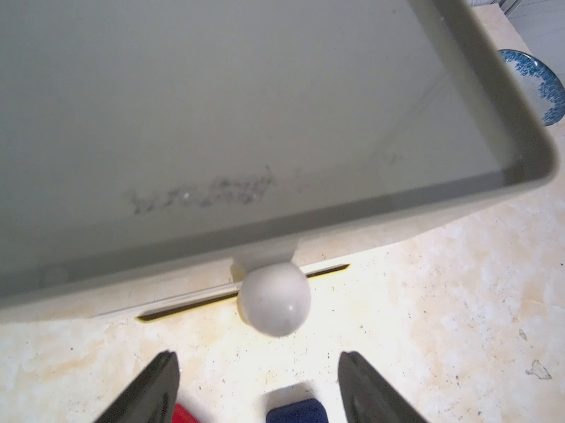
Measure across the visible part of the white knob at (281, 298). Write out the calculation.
Physical span ≈ 2.6 cm
Edges: (241, 309), (310, 292)
Span in the image = √((310 - 241)² + (309 - 292)²) = 71 px
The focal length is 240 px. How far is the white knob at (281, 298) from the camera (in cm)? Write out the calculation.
Distance = focal length · physical span / span in the image = 240 · 2.6 / 71 = 8.8 cm
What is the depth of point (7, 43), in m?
0.07
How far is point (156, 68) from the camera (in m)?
0.08
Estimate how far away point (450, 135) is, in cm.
7.9
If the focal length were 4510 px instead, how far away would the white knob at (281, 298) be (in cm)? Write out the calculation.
Distance = focal length · physical span / span in the image = 4510 · 2.6 / 71 = 165.2 cm
